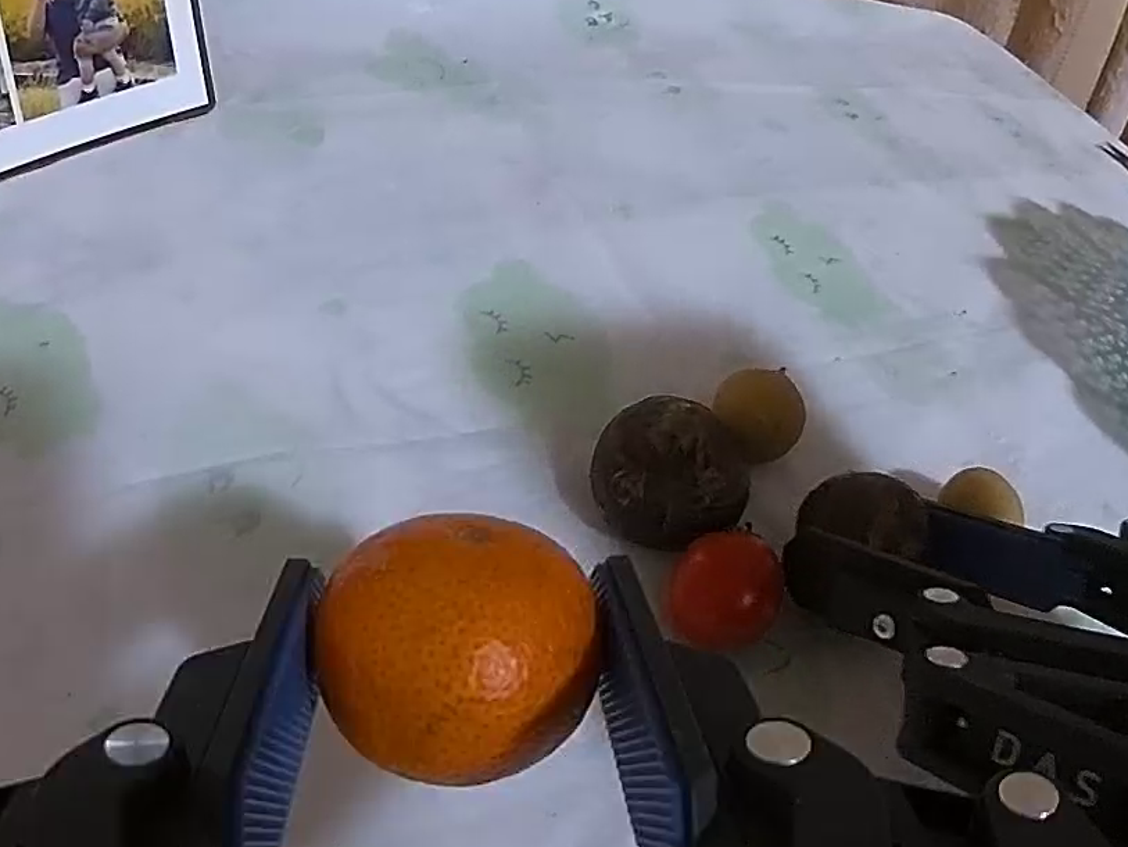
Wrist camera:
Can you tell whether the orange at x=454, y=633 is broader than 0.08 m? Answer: No.
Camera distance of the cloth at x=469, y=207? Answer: Roughly 0.300 m.
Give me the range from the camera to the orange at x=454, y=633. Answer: Roughly 0.096 m.
